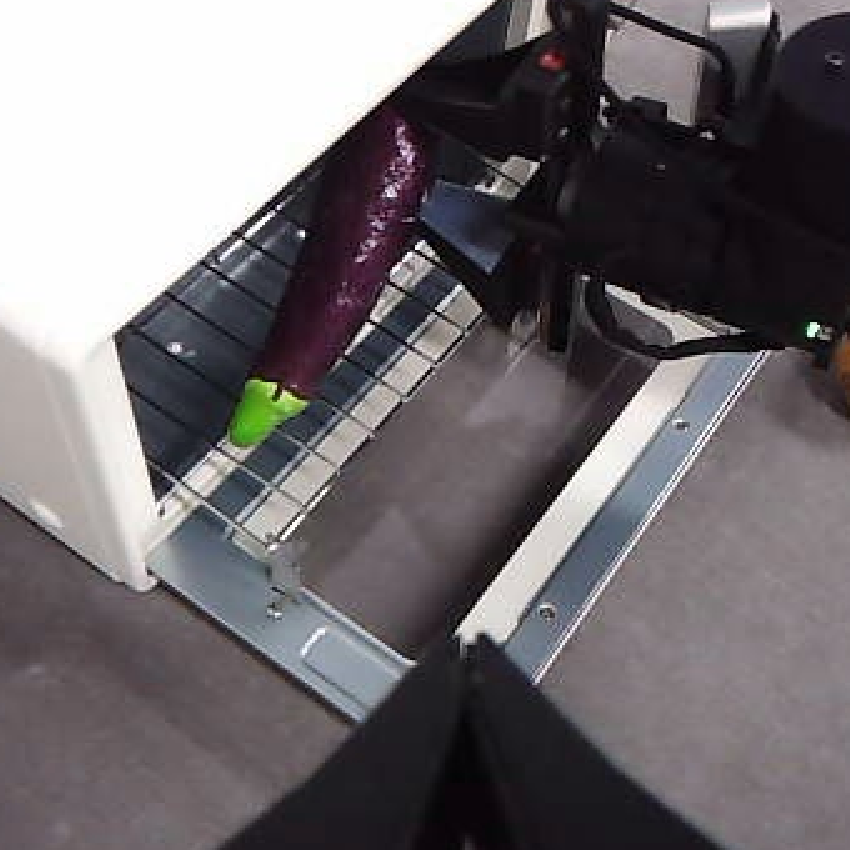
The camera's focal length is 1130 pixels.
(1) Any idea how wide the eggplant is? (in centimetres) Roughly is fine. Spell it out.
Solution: Four centimetres
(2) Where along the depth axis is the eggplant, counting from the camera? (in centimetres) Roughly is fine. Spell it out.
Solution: Forty-six centimetres
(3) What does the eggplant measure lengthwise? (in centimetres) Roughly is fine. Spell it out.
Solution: Thirteen centimetres
